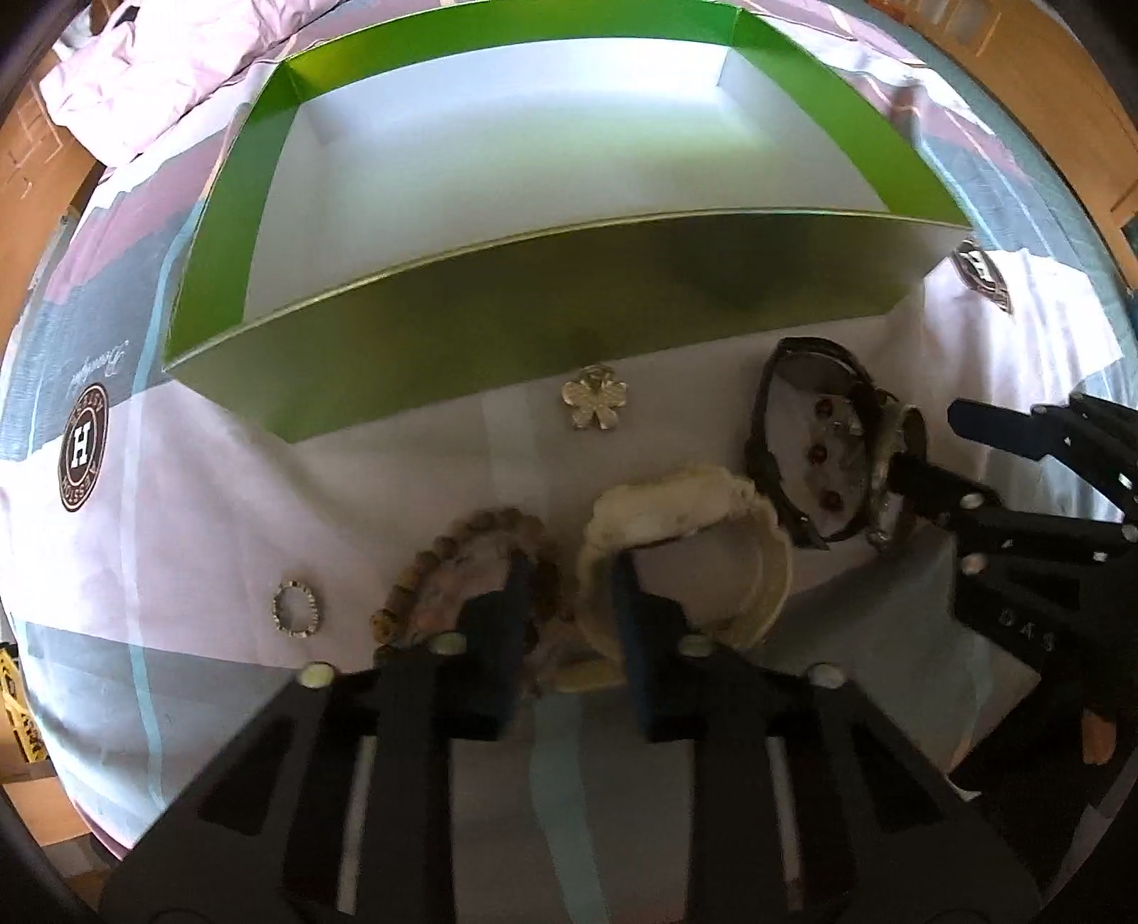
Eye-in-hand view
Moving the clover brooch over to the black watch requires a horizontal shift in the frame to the right.
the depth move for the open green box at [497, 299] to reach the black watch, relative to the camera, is farther
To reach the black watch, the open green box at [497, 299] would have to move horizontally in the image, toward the right.
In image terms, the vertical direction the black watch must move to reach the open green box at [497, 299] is up.
